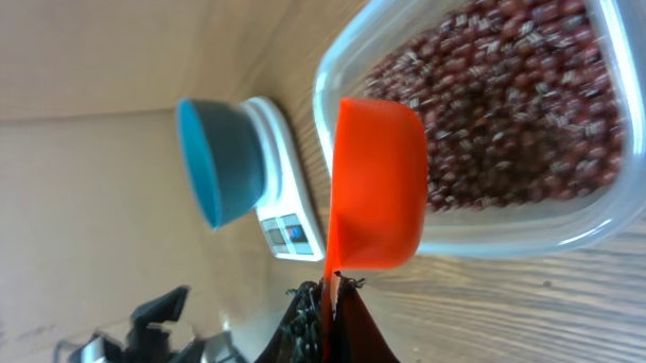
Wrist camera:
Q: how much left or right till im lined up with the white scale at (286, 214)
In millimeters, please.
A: 65 mm to the left.
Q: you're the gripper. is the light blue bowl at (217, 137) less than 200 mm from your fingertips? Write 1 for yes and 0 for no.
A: 0
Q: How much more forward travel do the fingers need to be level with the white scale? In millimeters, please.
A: Roughly 303 mm.
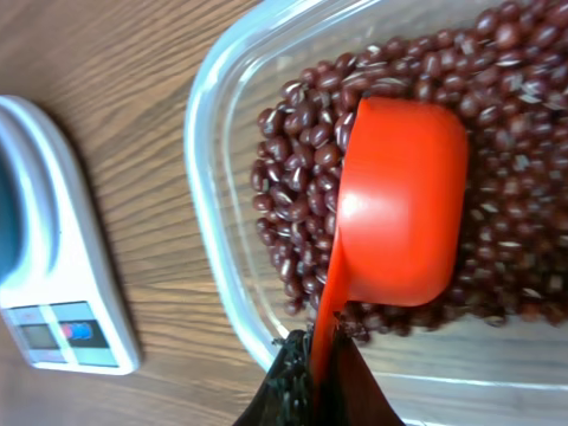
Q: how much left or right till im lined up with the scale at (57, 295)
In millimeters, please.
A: 205 mm to the left.
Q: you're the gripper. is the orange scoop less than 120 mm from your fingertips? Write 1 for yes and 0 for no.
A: 1
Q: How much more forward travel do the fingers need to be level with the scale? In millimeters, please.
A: Roughly 160 mm.
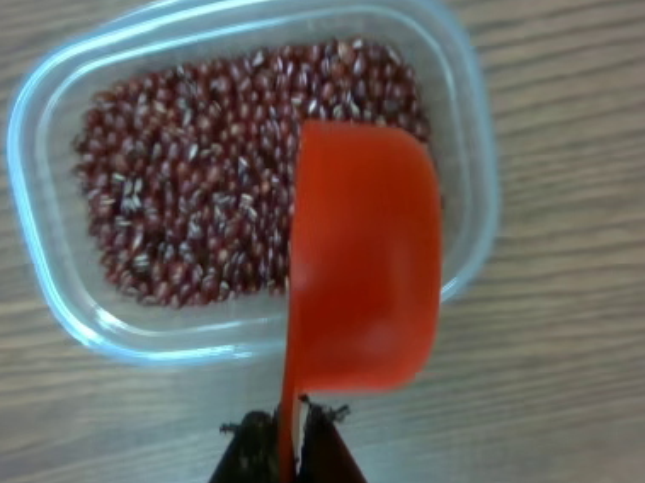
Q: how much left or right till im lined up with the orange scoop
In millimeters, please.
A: 8 mm to the right.
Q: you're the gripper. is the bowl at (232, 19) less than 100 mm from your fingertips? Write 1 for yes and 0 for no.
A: 0
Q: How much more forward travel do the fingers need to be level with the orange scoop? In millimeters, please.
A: Roughly 9 mm.
